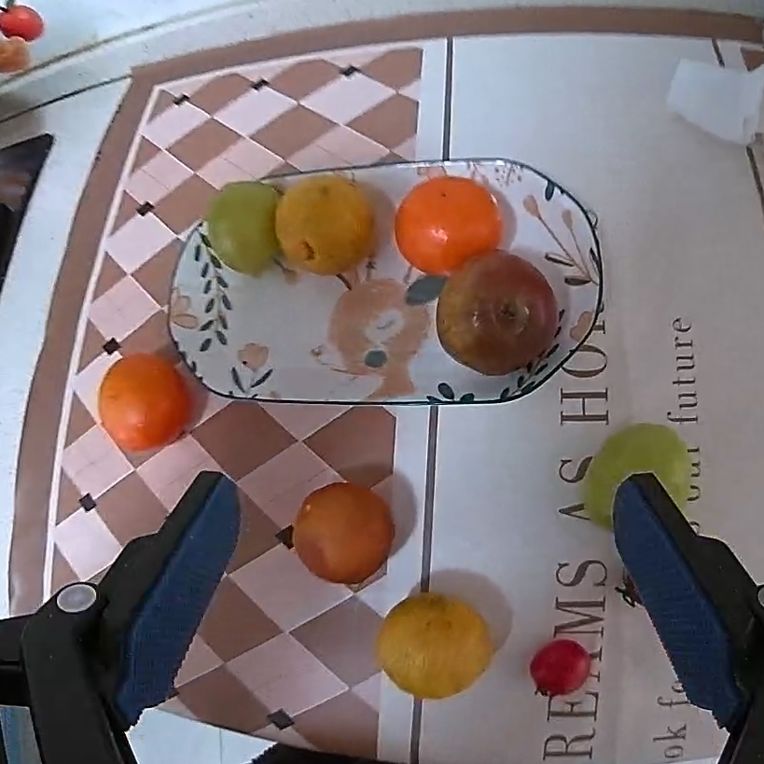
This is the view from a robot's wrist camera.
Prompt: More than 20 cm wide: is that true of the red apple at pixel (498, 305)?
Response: no

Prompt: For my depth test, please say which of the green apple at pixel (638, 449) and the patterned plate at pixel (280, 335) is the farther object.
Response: the patterned plate

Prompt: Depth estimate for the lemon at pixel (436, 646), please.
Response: 24.9 cm

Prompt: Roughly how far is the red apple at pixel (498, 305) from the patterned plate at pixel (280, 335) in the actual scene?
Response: 15.3 cm

